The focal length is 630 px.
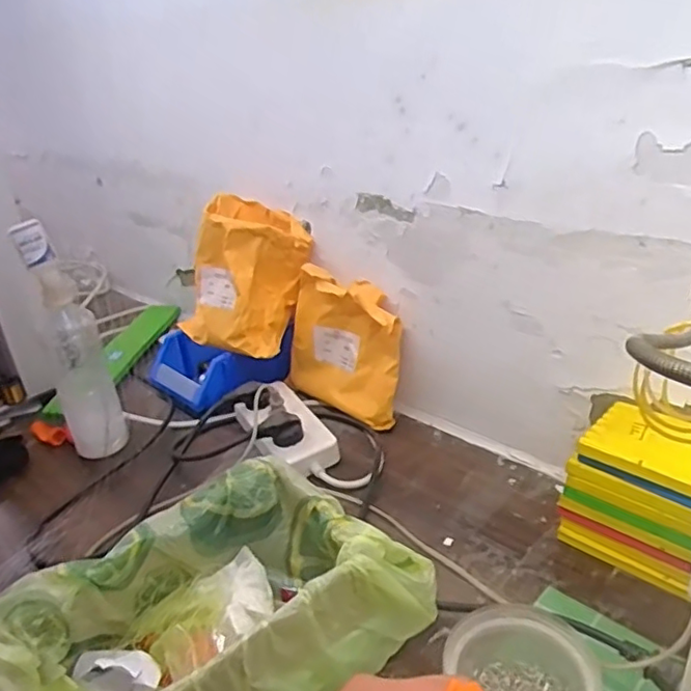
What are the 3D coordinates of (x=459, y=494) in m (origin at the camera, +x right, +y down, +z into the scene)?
(0.115, 0.150, 0.638)

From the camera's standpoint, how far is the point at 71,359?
708mm

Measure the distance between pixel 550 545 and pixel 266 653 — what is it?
291mm

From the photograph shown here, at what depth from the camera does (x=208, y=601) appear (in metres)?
0.468

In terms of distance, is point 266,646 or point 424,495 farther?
point 424,495

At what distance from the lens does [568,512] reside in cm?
58.0

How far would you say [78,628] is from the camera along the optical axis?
442mm

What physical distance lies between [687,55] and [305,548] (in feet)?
1.515

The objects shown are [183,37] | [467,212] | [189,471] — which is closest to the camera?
[467,212]

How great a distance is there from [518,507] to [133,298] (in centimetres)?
88.2

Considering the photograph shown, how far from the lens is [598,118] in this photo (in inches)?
19.49

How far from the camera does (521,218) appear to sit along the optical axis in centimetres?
56.7

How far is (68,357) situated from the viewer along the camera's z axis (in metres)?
0.714

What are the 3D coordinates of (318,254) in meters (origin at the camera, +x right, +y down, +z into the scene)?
(-0.034, -0.111, 0.775)

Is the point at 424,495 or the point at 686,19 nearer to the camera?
the point at 686,19

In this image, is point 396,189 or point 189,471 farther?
point 189,471

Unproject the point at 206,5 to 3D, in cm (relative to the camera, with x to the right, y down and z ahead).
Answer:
(-27.5, -67.5, 125.5)

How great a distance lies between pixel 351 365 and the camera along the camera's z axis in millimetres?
763

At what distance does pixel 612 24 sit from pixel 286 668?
0.505 metres

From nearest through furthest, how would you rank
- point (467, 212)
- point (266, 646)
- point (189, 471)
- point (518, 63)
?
point (266, 646) < point (518, 63) < point (467, 212) < point (189, 471)

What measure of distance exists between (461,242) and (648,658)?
0.377 meters

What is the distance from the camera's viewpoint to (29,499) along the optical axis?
0.711 m

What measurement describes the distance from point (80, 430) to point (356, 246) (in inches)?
15.29
